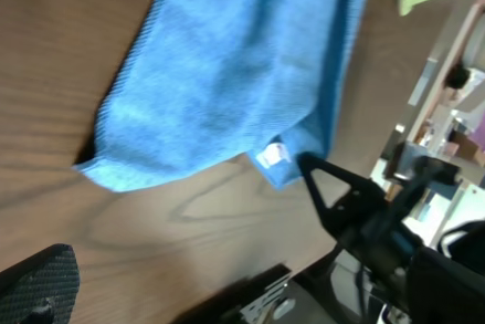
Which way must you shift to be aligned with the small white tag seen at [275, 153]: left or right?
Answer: I'm going with right.
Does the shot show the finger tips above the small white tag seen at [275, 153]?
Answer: No.
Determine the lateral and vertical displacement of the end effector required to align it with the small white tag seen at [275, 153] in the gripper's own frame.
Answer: It's 3.8 centimetres right and 10.1 centimetres down.
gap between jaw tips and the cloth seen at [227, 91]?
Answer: It's 19.5 centimetres.
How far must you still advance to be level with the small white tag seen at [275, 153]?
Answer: Roughly 24.6 centimetres ahead of the tips.
